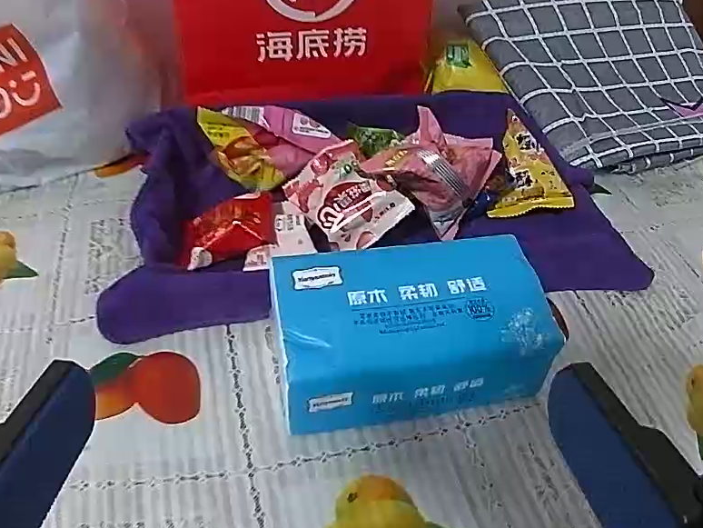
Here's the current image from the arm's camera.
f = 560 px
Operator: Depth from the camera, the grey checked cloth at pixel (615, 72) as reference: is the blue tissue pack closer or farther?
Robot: Closer.
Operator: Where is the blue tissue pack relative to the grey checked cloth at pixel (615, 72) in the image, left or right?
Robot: Left.
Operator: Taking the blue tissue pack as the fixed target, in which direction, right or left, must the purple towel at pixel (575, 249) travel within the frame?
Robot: Left.
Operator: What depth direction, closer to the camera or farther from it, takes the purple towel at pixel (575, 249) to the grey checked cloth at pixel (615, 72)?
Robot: Farther.
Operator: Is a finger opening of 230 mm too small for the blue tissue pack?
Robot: No.
